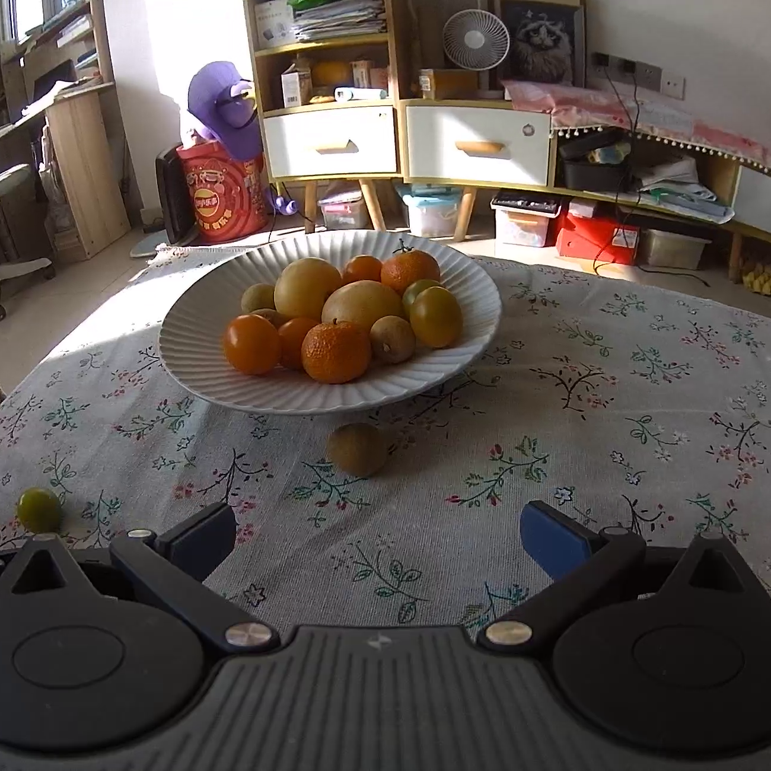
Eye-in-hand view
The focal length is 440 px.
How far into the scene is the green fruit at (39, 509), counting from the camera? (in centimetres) 17.4 centimetres
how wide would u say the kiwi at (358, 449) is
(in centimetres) 2.8 centimetres
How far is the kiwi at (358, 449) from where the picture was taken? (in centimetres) 19.8 centimetres
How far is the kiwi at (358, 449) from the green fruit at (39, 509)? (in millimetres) 171 millimetres
